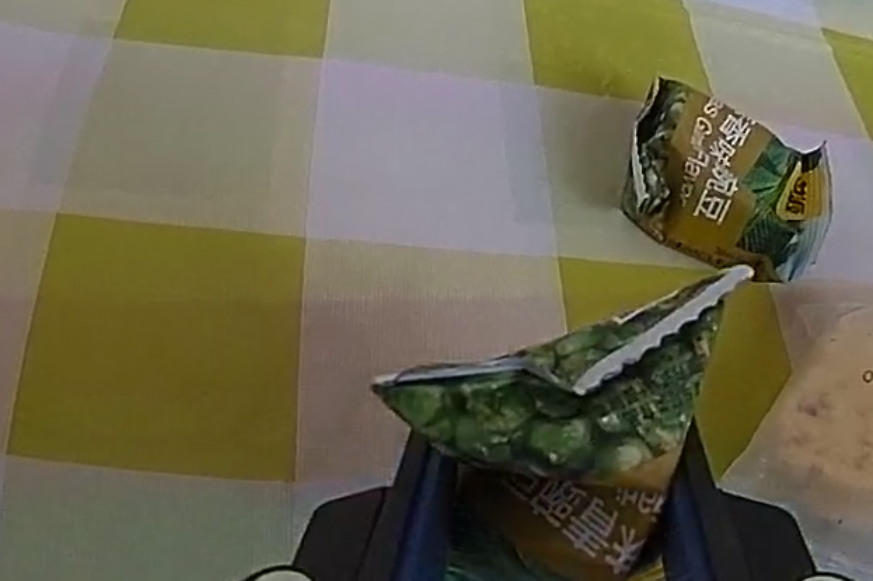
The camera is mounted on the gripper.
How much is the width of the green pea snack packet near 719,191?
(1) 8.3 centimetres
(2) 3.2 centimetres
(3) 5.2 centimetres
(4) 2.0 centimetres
(3) 5.2 centimetres
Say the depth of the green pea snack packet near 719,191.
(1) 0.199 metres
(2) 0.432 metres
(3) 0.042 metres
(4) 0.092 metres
(1) 0.199 metres
